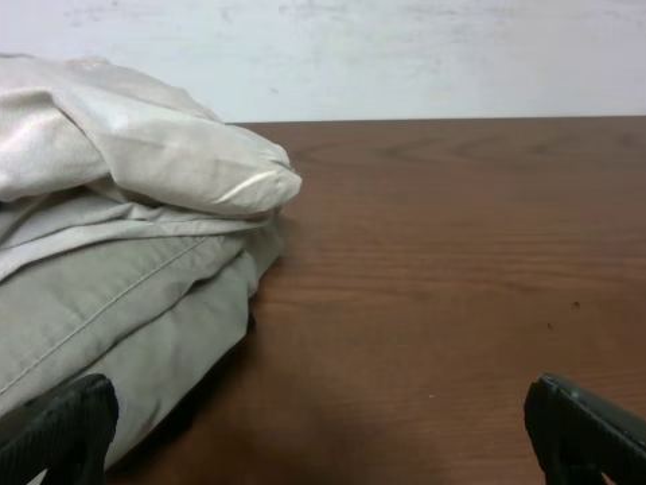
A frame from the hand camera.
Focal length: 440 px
Depth of the cloth @ column 57, row 156 from the viewer (mm)? Roughly is fine. Just the number.
=> 169
To get my fingers lined up with the cloth @ column 57, row 156, which way and how far do I move sideways (mm)? Roughly is fine. Just the number. Count left as positive.
=> 104
